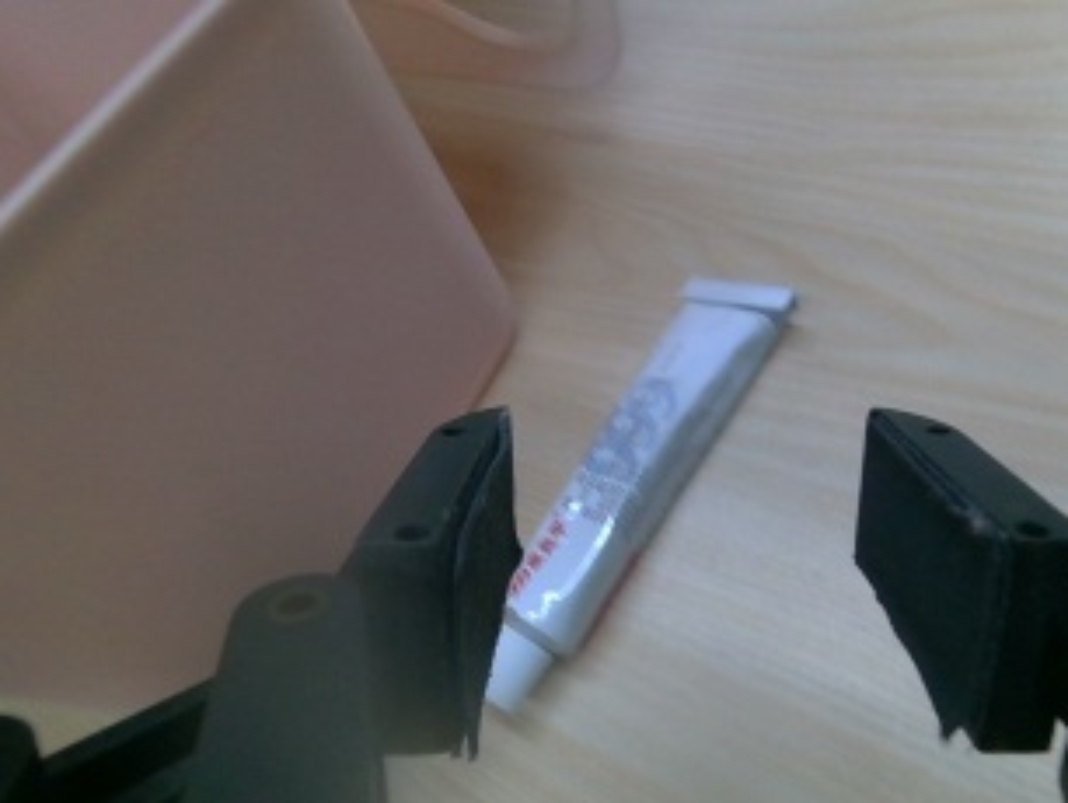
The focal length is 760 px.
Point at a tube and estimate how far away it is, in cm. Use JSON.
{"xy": [636, 473], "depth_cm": 19.0}
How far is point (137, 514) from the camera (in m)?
0.148
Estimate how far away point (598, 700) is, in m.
0.184
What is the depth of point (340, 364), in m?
0.183
